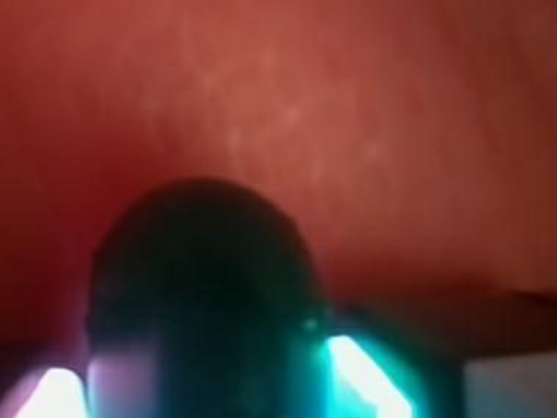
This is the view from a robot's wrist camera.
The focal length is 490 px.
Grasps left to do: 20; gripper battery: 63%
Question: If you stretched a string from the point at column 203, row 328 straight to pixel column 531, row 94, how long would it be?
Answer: 0.06 m

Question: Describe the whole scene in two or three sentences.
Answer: This is a blurry close-up with a dark, rounded form rising from the bottom in front of a reddish surface with faint pale marks. Bright glowing patches, one of them teal-edged, sit along the bottom, and a dark brown area and a greyish patch are at the lower right.

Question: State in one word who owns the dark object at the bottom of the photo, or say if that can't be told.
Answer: Unknown

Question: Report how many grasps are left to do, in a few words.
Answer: 20 grasps

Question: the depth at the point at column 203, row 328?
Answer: 0.06 m

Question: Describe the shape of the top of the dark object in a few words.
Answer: Rounded, like a dome

